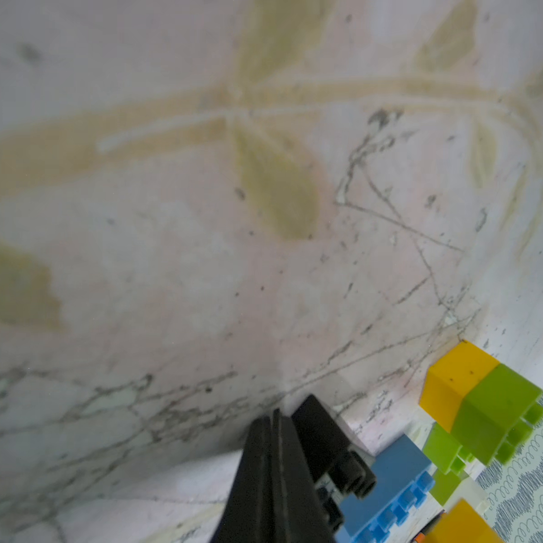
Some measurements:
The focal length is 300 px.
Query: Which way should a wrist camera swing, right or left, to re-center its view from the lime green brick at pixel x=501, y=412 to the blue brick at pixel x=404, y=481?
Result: left
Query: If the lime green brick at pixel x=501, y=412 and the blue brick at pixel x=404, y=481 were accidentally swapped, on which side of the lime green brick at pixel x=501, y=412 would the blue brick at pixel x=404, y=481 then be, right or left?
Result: right
